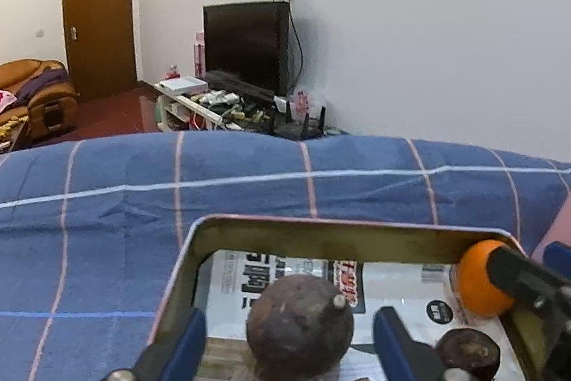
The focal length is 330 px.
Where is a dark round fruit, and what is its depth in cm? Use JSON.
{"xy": [465, 348], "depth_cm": 14.0}
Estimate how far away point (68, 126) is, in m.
2.52
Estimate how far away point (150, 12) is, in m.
2.79
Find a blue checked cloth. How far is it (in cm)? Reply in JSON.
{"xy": [49, 253], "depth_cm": 19.2}
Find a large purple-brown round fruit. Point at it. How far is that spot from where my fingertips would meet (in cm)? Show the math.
Where the fingertips would meet: pixel (287, 315), depth ≈ 13.1 cm
Large purple-brown round fruit: pixel (302, 321), depth ≈ 13.0 cm
Ahead = object depth - fingertip depth = 13.0 - 13.1 = -0.1 cm
Right of the fingertips ≈ 0.6 cm
Down from the fingertips ≈ 0.3 cm
Distance = √(ahead² + right² + down²) = √((-0.1)² + 0.6² + 0.3²) = 0.7 cm
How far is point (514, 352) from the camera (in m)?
0.16
